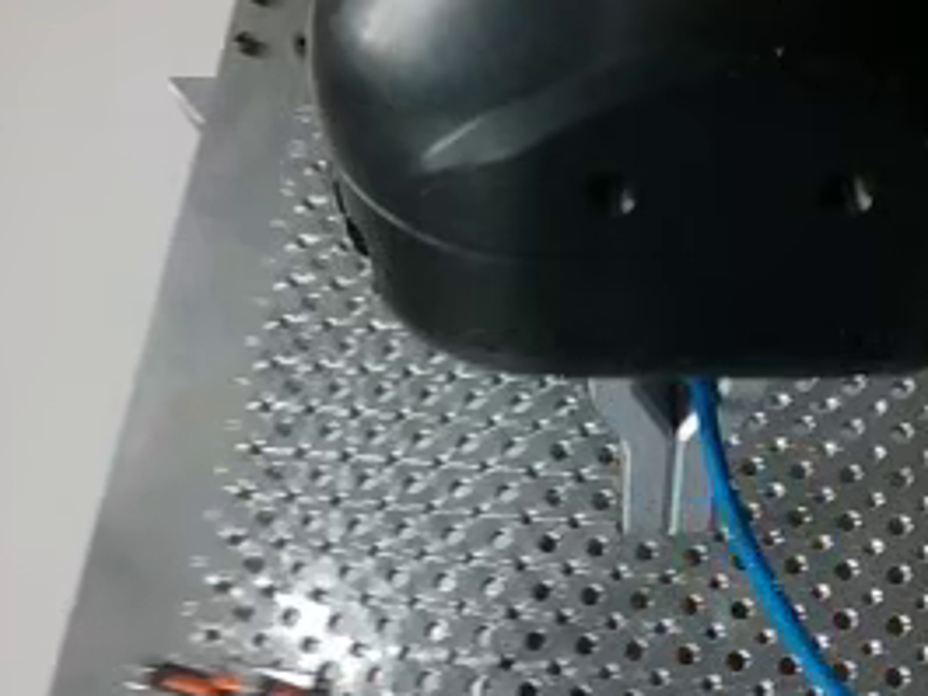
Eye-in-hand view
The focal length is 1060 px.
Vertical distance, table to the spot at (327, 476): 0.000 meters
